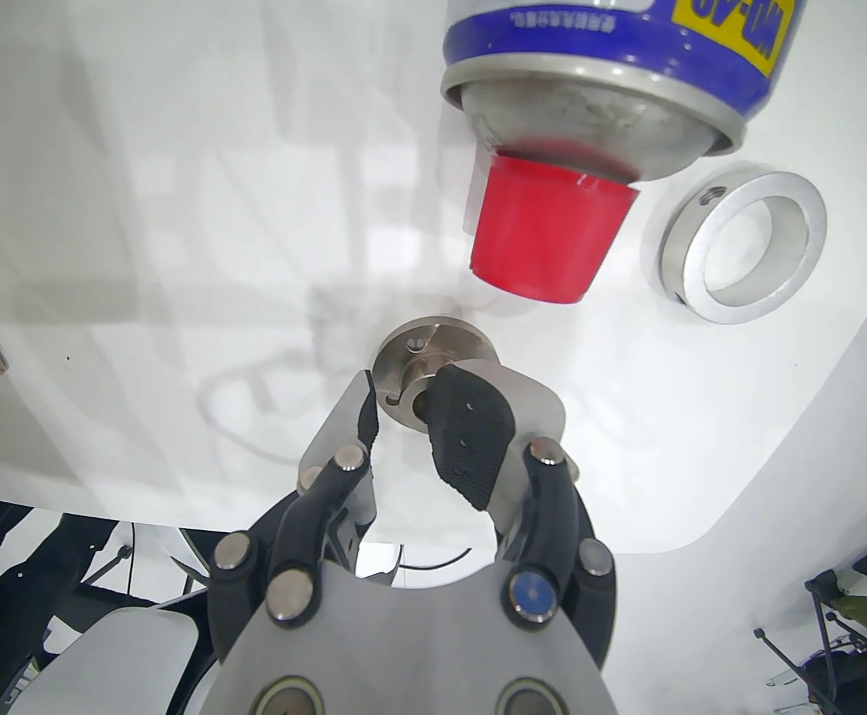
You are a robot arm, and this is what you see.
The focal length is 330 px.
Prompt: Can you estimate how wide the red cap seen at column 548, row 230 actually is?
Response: 3.3 cm.

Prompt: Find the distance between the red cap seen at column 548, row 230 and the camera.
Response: 7.1 cm.

